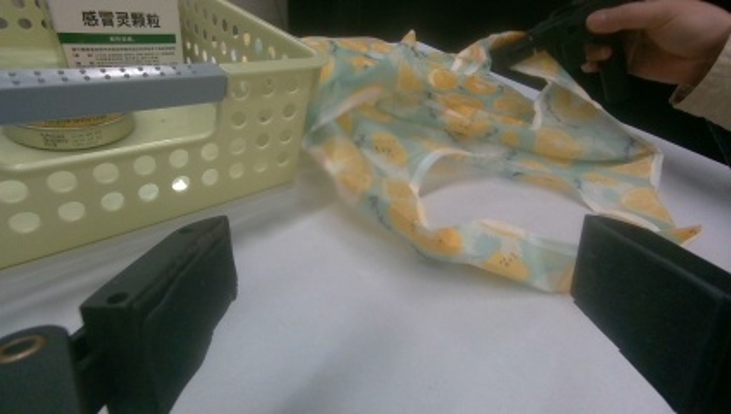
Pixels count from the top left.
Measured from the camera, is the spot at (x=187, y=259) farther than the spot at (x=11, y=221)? no
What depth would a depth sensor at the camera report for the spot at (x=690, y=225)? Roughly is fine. about 0.31 metres
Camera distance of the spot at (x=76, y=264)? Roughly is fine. about 0.16 metres
